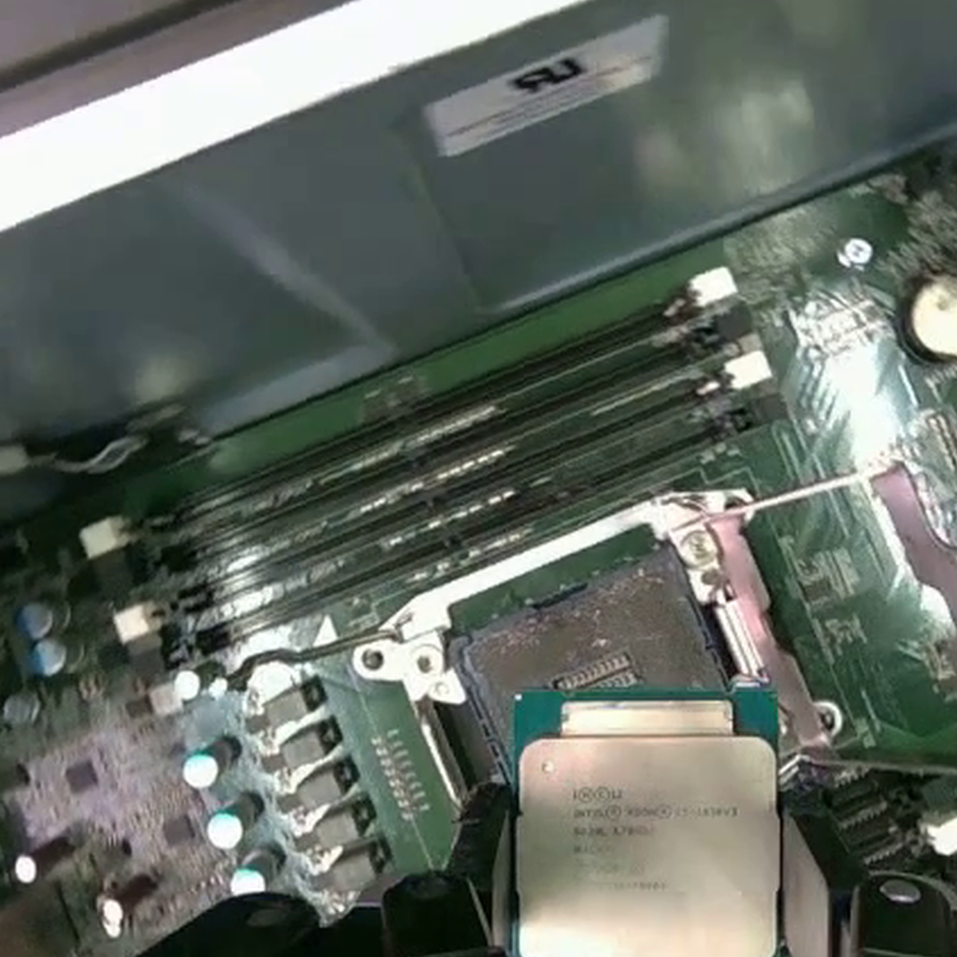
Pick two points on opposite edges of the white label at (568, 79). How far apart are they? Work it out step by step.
True size: about 3.1 cm
Edge pixels: (432, 133), (662, 43)
Size in the image = sqrt((662 - 432)^2 + (133 - 43)^2) = 247 px
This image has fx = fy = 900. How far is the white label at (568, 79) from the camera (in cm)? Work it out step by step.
Distance from the camera = focal length * true size / size in the image = 900 * 3.1 / 247 = 11.3 cm
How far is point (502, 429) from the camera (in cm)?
21.7
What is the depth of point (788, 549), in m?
0.22
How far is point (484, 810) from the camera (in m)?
0.15
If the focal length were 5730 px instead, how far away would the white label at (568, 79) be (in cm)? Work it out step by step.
Distance from the camera = focal length * true size / size in the image = 5730 * 3.1 / 247 = 71.9 cm
